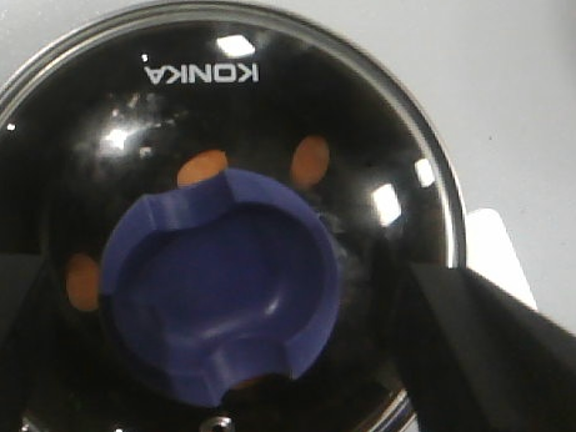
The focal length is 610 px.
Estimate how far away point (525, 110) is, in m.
0.300
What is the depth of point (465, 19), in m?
0.299
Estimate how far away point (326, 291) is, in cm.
15.3
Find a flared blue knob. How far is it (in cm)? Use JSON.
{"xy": [220, 285], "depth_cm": 15.5}
